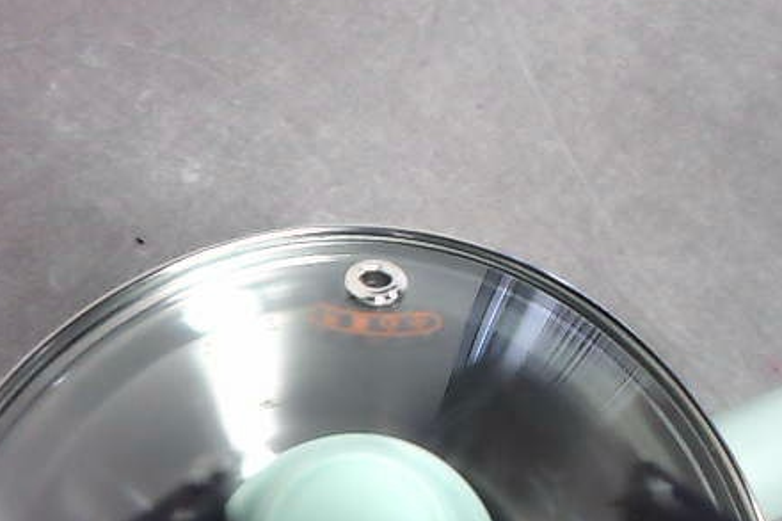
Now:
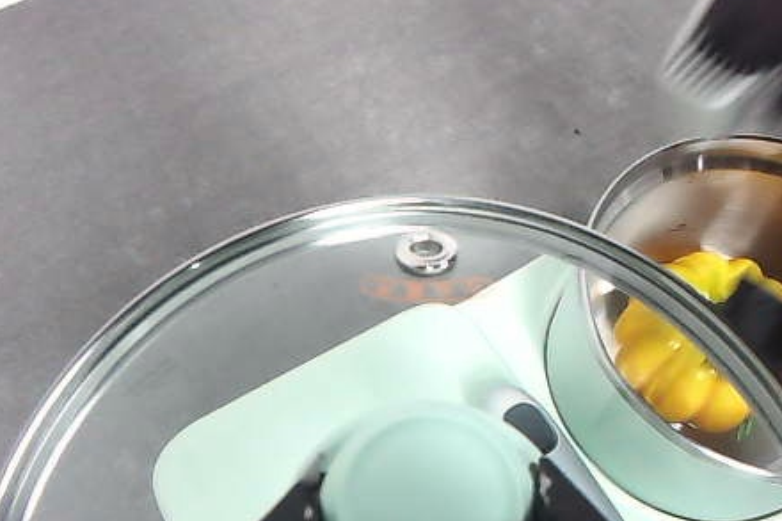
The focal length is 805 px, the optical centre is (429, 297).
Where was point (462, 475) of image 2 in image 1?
moved
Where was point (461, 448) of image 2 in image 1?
moved
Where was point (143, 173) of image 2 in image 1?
out of view
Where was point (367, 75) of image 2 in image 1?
out of view
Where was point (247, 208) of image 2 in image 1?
out of view
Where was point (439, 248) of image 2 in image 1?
moved
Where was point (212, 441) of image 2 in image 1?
out of view
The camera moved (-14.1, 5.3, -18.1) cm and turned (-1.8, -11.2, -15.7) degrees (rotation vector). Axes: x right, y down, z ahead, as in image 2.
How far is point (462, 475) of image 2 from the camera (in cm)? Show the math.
Same point in image 1: it moved, so can't triangulate
Depth by eye ≈ 10.7 cm
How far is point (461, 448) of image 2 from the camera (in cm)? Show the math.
Same point in image 1: it moved, so can't triangulate
Depth by eye ≈ 10.9 cm
